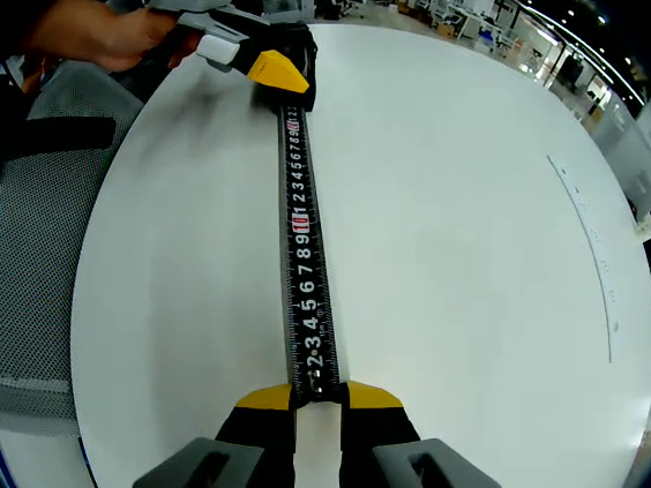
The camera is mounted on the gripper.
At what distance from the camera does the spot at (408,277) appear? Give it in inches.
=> 5.7 in.
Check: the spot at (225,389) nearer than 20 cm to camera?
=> Yep.
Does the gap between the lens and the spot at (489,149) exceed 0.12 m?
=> Yep.
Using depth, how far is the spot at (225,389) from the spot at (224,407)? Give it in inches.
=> 0.5 in.
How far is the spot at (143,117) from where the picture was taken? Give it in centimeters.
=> 23.2 cm.
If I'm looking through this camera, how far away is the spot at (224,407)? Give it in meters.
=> 0.111 m.
